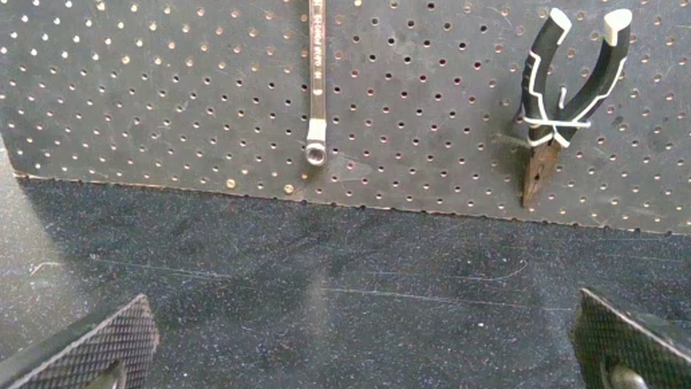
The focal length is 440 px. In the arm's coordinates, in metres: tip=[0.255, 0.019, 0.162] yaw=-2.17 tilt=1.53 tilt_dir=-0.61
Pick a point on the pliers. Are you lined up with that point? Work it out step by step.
Pliers: at (553, 122)
Spot straight below the gripper: below the image
Gap right in the image: about 0.129 m
Gap up in the image: about 0.214 m
Image right, in the arm's axes = (cos(yaw), sin(yaw)) = (cos(-2.17), sin(-2.17)) = (-0.564, -0.826)
Image up, in the arm's axes = (-sin(yaw), cos(yaw)) = (0.826, -0.564)
Move = gap right * image right + gap up * image up = 0.129 * (-0.564, -0.826) + 0.214 * (0.826, -0.564) = (0.104, -0.227) m
Goal = tip + move = (0.255, 0.019) + (0.104, -0.227) = (0.359, -0.208) m
Length of the move = sqrt(0.104^2 + (-0.227)^2) = 0.250 m
Lined up (within 0.02 m)? 0.250 >= 0.02, so no
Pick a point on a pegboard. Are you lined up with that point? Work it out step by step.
Pegboard: at (137, 16)
Spot straight below the gripper: below the image
Gap right in the image: about -0.181 m
Gap up in the image: about 0.264 m
Image right, in the arm's axes = (cos(yaw), sin(yaw)) = (cos(-2.17), sin(-2.17)) = (-0.564, -0.826)
Image up, in the arm's axes = (-sin(yaw), cos(yaw)) = (0.826, -0.564)
Move = gap right * image right + gap up * image up = -0.181 * (-0.564, -0.826) + 0.264 * (0.826, -0.564) = (0.320, 0.001) m
Goal = tip + move = (0.255, 0.019) + (0.320, 0.001) = (0.575, 0.020) m
Length of the move = sqrt(0.320^2 + 0.001^2) = 0.320 m
Lined up (within 0.02 m)? 0.320 >= 0.02, so no
